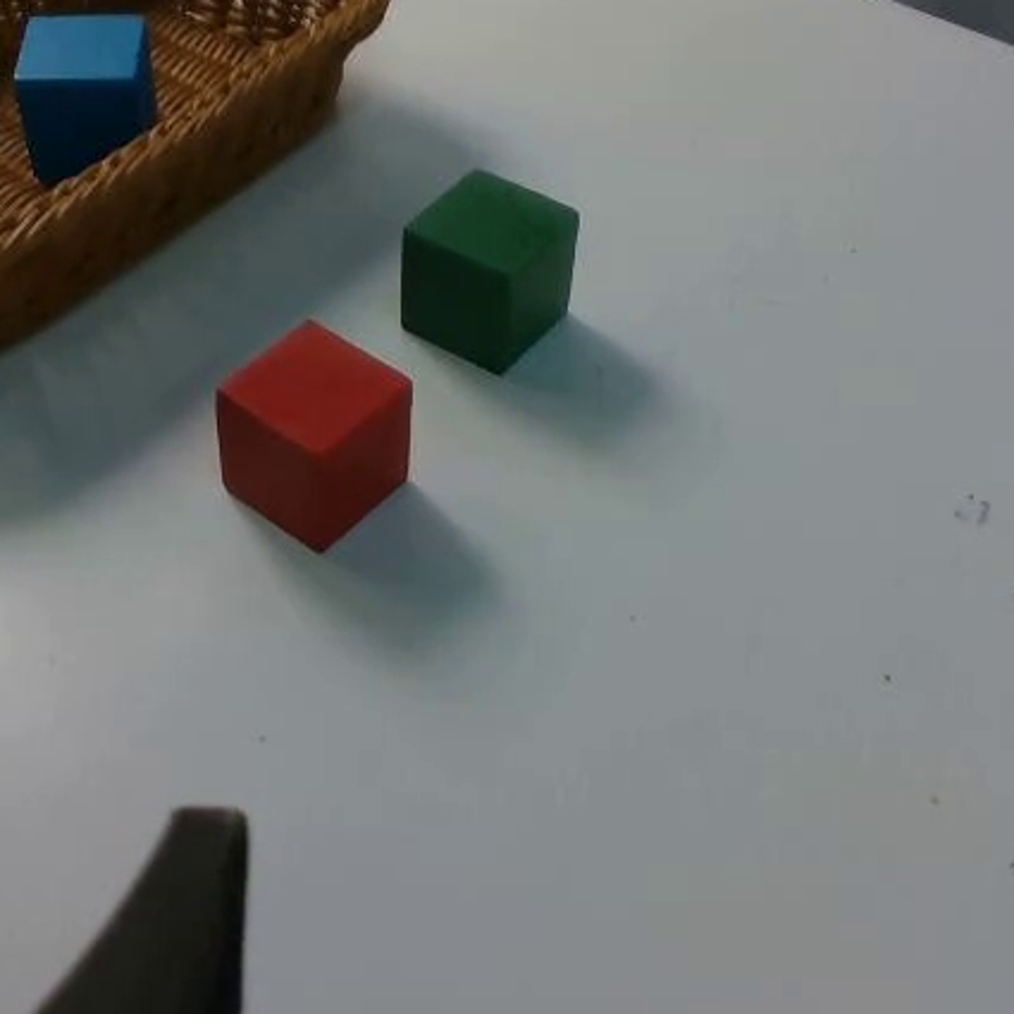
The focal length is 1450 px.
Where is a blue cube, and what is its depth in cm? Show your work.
Location: (84, 89)
Endpoints: (17, 102), (153, 90)
Apparent size = √((153 − 17)² + (102 − 90)²) = 137 px
Real size ≈ 5.7 cm
Distance from the camera = focal length × real size ÷ apparent size = 1450 × 5.7 ÷ 137 = 60.3 cm
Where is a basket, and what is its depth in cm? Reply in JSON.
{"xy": [139, 194], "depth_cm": 57.8}
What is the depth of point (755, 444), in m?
0.544
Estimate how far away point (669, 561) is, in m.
0.506
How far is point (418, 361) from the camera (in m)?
0.577
